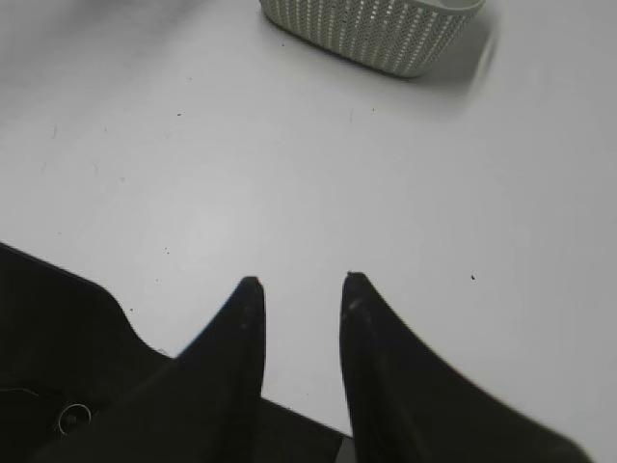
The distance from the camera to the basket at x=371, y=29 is 384 mm.
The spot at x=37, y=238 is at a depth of 333 mm.
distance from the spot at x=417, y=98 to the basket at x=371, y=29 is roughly 78 mm
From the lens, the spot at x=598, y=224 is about 385 mm away.
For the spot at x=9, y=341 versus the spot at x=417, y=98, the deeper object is the spot at x=9, y=341.
